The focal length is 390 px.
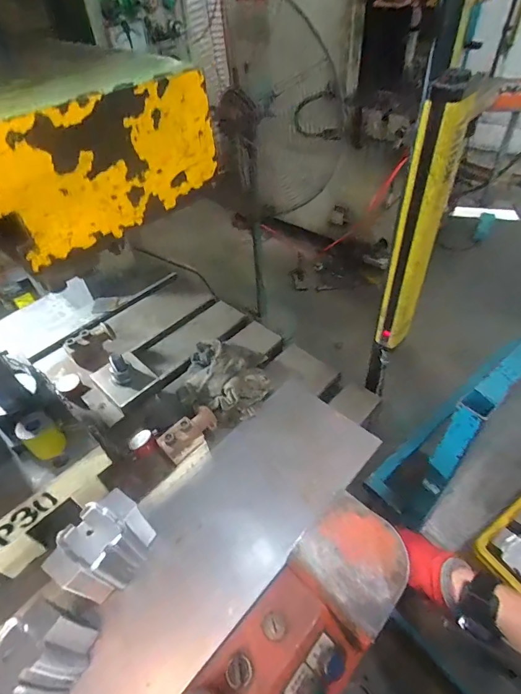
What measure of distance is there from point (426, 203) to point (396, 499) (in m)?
0.629

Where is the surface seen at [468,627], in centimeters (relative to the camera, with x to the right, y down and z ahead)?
(22.7, 30.7, 42.2)

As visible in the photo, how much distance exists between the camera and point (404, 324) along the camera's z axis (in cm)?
57.5

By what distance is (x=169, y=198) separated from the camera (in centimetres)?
26.8

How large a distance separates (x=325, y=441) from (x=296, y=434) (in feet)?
0.158

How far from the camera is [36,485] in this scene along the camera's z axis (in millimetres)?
469

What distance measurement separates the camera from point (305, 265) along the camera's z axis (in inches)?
95.57

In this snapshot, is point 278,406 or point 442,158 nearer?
point 442,158

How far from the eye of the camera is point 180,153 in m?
0.257

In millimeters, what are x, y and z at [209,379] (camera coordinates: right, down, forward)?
(-89, 57, 675)

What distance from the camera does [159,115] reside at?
23.4 cm

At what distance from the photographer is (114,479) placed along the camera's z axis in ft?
1.929

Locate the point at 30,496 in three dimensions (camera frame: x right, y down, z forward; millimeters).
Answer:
(-275, 179, 460)

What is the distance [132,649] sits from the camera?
1.572ft

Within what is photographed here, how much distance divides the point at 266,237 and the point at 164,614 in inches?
92.00

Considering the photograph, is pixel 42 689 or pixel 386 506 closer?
pixel 42 689

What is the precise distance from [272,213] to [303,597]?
250.3cm

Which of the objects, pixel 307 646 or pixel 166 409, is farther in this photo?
pixel 166 409

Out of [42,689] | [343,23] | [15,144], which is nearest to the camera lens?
[15,144]

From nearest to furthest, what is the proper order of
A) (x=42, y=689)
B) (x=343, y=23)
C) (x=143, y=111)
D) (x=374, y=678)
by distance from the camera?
1. (x=143, y=111)
2. (x=42, y=689)
3. (x=374, y=678)
4. (x=343, y=23)

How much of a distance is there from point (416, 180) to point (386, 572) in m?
0.460

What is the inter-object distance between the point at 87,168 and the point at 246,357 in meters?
0.551

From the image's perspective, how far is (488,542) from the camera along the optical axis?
0.625 metres
